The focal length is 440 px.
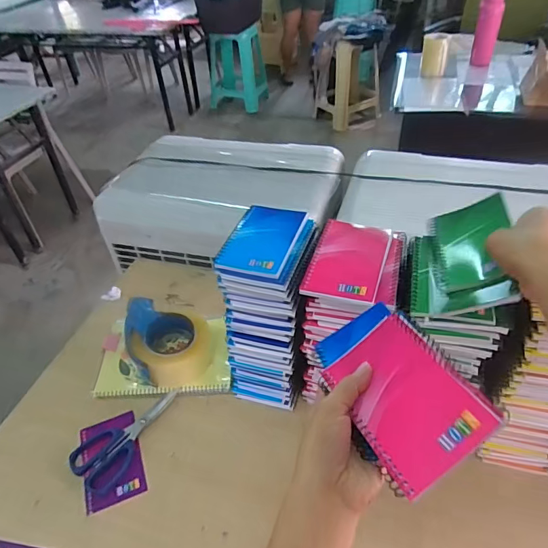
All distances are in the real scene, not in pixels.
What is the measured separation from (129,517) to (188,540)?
0.089 m

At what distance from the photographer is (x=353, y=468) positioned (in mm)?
324

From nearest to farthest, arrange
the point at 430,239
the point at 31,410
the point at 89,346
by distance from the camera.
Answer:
the point at 430,239 < the point at 31,410 < the point at 89,346

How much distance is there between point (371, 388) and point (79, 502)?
46.7 centimetres

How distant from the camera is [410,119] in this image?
204.2 cm

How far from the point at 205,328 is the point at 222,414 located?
14.6cm

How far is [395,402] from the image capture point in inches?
13.41

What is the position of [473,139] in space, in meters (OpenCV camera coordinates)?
(0.958, -0.648, 2.134)

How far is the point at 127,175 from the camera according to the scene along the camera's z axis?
101.3cm

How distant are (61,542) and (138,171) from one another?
0.729 m

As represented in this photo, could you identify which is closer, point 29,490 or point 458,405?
point 458,405

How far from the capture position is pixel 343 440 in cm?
32.6

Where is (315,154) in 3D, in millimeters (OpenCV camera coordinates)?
(97, -278, 1029)

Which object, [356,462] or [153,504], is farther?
[153,504]

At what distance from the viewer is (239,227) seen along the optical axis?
22.85 inches

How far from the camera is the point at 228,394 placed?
0.700 metres

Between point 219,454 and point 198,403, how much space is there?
0.089 m

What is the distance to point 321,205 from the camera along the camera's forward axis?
89.3 cm

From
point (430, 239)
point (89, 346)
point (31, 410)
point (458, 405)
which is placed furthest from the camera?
point (89, 346)

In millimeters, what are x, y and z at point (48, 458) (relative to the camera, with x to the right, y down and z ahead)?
(-325, 266, 639)

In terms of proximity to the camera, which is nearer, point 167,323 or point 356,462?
point 356,462

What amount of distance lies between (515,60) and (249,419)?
2.507 metres

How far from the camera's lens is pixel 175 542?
0.554 meters
